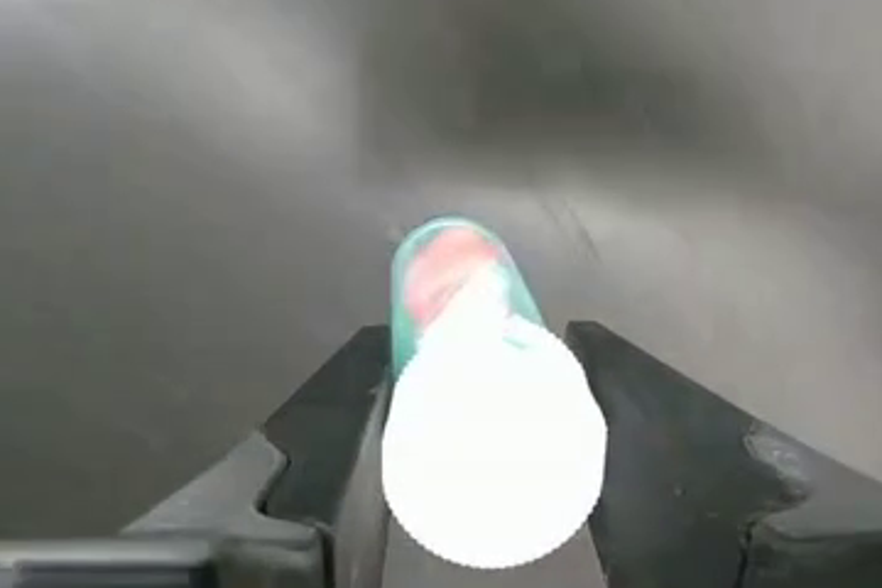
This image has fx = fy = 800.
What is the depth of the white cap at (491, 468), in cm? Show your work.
Physical span ~ 2.7 cm
Edges: (475, 566), (516, 317)
Span in pixels = sqrt((516 - 475)**2 + (566 - 317)**2) = 252 px
Depth = focal length * physical span / span in pixels = 800 * 2.7 / 252 = 8.6 cm
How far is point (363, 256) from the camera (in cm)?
24.1
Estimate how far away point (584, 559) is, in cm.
25.1
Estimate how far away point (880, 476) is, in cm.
22.4
